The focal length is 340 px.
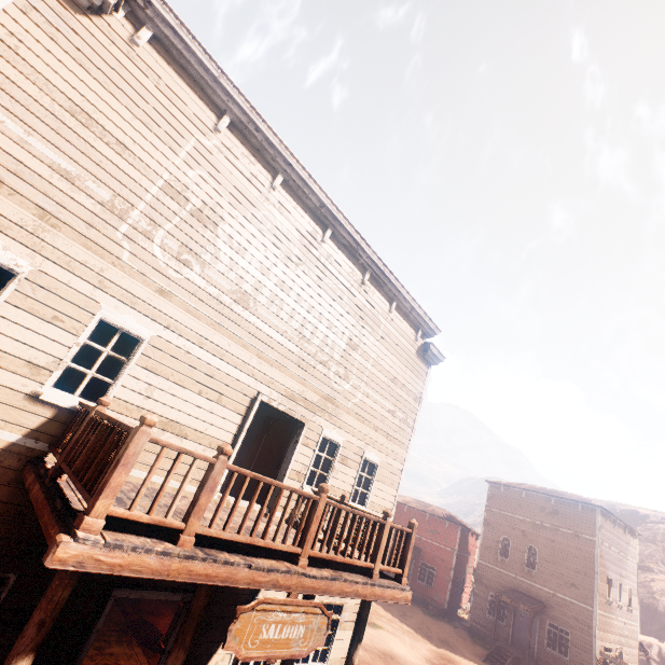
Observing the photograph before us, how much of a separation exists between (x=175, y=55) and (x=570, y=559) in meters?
33.2

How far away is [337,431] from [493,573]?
1018 inches

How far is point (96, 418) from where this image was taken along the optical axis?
474 cm

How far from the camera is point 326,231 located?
9.93 meters

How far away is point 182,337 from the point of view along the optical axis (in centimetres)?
699

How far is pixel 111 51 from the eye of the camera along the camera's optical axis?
6.25 m

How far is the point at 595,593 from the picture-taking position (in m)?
21.9

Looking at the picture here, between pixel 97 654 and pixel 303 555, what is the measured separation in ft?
23.2

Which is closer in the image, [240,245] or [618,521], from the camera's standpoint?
[240,245]

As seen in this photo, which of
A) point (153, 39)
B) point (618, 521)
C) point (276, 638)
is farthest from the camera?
point (618, 521)

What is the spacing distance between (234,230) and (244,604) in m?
8.34

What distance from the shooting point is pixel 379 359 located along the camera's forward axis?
1154 centimetres

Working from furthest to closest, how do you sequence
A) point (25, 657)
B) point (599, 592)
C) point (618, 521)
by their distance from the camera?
point (618, 521) > point (599, 592) > point (25, 657)

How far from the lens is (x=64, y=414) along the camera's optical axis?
5.62 m

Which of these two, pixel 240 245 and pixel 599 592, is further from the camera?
pixel 599 592

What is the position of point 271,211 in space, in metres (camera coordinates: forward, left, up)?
(8.61, 1.54, 3.04)

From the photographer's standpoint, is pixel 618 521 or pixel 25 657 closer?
pixel 25 657

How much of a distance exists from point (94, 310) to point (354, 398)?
23.0 feet

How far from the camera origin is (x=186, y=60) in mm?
7101

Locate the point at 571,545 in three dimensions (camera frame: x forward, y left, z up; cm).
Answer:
(2392, -1657, -1475)

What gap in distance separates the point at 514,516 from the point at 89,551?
105 ft

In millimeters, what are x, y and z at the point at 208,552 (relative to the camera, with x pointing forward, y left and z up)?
(3976, 1409, -2489)

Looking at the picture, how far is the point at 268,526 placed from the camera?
15.2 ft
